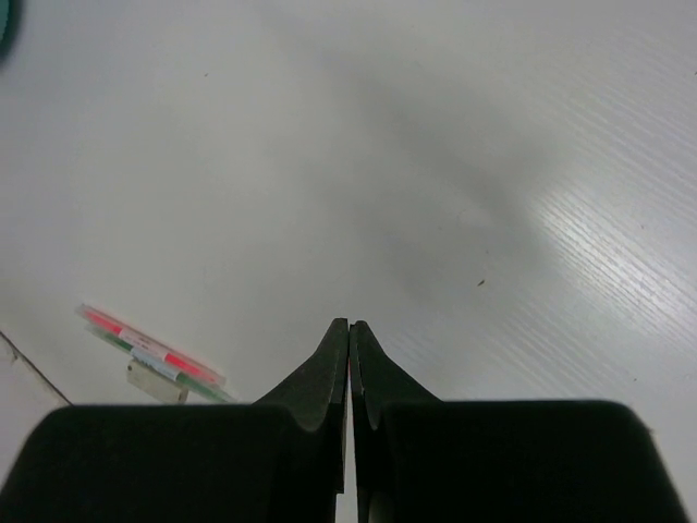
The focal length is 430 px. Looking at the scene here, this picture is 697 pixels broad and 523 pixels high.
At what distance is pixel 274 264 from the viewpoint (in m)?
0.301

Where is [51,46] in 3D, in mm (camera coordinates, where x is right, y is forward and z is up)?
(-242, 336, 175)

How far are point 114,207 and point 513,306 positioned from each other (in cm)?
30.8

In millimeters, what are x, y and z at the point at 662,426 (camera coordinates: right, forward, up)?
(171, 237, -89)

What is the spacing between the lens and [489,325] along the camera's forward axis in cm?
25.9

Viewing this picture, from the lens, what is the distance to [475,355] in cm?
26.5

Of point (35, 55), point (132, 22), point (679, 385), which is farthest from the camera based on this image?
point (35, 55)

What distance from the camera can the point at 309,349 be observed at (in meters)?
0.302

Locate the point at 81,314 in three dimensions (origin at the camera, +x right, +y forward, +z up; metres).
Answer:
(-0.241, 0.371, -0.042)

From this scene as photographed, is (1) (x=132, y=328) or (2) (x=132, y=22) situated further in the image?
(1) (x=132, y=328)

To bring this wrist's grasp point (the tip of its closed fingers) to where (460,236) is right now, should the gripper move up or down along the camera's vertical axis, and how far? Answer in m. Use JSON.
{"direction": "up", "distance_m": 0.039}

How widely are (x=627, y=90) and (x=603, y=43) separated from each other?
0.028 meters

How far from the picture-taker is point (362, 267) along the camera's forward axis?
28.0 centimetres

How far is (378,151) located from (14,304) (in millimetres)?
376

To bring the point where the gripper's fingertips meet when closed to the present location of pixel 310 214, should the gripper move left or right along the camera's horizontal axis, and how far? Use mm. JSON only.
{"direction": "left", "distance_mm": 28}

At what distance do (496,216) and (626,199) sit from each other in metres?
0.067

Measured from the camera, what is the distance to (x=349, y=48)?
10.26 inches

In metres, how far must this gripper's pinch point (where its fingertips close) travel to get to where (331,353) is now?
0.041

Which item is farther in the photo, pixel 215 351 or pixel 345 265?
pixel 215 351

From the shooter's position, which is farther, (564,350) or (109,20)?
(109,20)

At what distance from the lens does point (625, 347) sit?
23.7 centimetres

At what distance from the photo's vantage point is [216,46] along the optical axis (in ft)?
0.950

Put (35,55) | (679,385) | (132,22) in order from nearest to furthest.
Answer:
(679,385) → (132,22) → (35,55)

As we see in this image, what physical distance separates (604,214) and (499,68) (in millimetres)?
99

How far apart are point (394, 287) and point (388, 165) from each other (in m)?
0.076

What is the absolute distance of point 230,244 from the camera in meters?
0.310

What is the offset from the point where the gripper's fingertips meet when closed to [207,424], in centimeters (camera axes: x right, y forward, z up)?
(-0.9, -11.6, 0.9)
